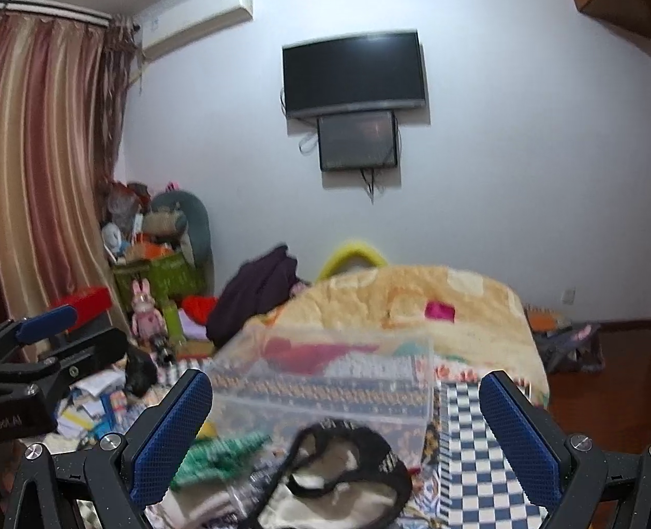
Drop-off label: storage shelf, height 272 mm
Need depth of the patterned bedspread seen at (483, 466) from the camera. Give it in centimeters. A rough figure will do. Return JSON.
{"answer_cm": 24}
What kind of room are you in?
A cluttered bedroom
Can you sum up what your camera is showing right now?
Your black and blue grippers are in front of a messy pile of belongings with a clear plastic bin, and a screen hangs on the pale wall behind.
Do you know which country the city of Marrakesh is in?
Marrakesh is in Morocco.
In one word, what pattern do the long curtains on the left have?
Striped
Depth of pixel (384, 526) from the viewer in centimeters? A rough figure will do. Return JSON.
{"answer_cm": 16}
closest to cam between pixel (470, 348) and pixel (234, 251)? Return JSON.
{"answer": "pixel (470, 348)"}
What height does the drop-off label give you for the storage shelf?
The label gives a height of 272 mm.
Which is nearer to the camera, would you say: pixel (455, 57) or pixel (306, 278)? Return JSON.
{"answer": "pixel (455, 57)"}
